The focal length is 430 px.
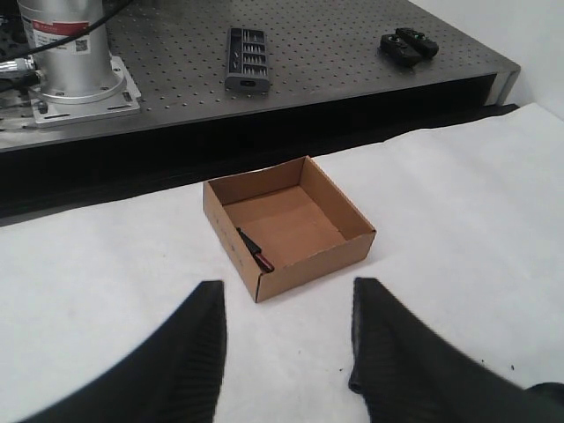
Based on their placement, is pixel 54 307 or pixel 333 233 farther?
pixel 333 233

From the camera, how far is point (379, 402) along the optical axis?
0.309ft

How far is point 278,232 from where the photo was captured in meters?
0.526

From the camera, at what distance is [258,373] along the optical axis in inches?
15.72

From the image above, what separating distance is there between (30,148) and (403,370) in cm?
53.4

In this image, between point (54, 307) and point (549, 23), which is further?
point (549, 23)

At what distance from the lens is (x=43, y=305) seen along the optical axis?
42.2cm

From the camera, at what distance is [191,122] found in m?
0.580

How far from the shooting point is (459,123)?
792 mm

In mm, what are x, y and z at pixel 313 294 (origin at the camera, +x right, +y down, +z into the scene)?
(33, 110, 468)

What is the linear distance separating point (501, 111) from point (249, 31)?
1.648 feet

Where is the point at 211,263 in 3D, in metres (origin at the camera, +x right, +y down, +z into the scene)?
(-0.079, 0.078, 0.482)

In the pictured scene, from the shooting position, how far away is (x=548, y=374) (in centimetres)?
43.4

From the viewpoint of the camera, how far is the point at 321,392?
393 mm

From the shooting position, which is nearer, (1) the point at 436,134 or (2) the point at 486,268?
(2) the point at 486,268

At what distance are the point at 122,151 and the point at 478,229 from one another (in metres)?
0.474

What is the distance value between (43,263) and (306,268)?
272mm
